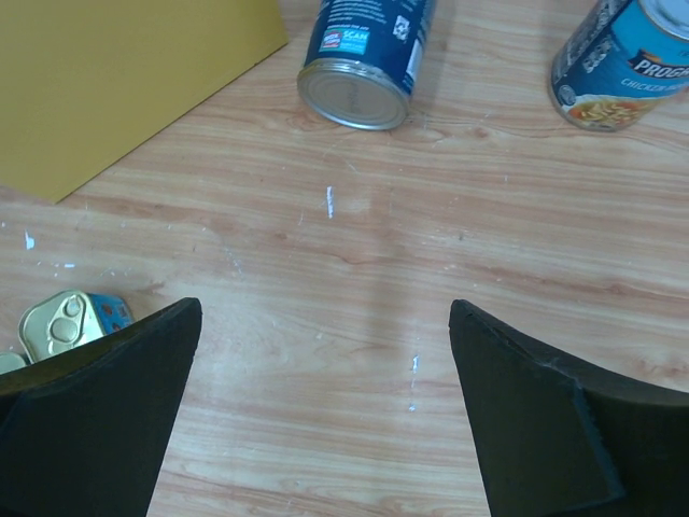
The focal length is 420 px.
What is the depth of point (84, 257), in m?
0.341
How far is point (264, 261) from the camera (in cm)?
33.4
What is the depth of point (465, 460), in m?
0.306
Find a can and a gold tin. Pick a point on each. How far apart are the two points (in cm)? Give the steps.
Can: at (357, 75), depth ~ 26.8 cm
Gold tin: at (60, 323), depth ~ 28.5 cm
Difference across the image ~ 26.1 cm
Depth difference = 28.5 - 26.8 = 1.7 cm
Distance = sqrt(difference across the image**2 + depth difference**2) = sqrt(26.1**2 + 1.7**2) = 26.2 cm
